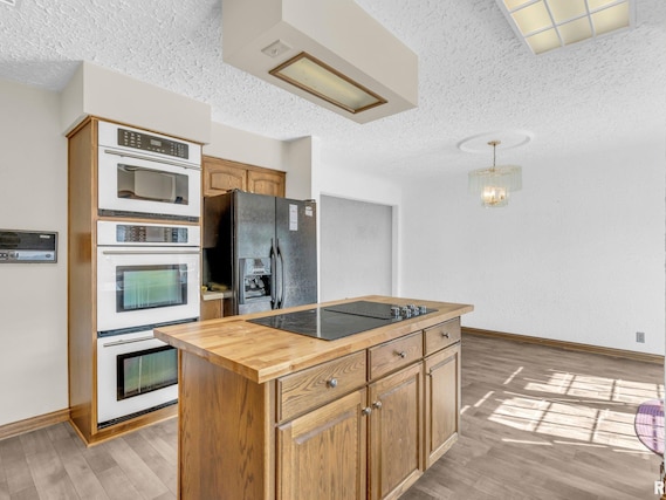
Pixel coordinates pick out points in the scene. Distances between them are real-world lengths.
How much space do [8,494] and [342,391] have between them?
1.91 meters

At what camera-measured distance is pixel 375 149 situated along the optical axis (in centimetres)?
433

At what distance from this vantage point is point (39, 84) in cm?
261

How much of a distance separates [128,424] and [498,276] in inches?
187

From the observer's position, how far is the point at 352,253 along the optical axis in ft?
18.8

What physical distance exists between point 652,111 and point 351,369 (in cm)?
360

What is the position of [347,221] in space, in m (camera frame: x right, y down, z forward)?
(0.22, -0.43, 5.64)

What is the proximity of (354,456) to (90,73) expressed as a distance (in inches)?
107

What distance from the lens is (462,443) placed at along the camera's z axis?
2.37 meters

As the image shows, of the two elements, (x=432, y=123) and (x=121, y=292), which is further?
(x=432, y=123)

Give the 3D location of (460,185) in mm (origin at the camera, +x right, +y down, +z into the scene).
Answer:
(1974, -996, 5652)

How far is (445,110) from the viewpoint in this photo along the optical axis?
3119mm

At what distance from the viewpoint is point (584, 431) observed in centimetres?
253

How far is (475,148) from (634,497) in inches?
131

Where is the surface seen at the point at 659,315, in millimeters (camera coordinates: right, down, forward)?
(3655, 733, 4072)

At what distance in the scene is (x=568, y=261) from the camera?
15.3 feet

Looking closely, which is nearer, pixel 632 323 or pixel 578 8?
pixel 578 8

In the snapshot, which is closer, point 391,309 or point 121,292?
point 391,309

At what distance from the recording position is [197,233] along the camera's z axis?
116 inches

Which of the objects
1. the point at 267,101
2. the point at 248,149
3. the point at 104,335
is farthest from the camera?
the point at 248,149

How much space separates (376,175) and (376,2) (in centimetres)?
396

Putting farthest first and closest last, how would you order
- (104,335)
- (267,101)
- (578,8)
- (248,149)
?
(248,149) > (267,101) > (104,335) > (578,8)

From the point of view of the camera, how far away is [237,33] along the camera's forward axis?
65.8 inches
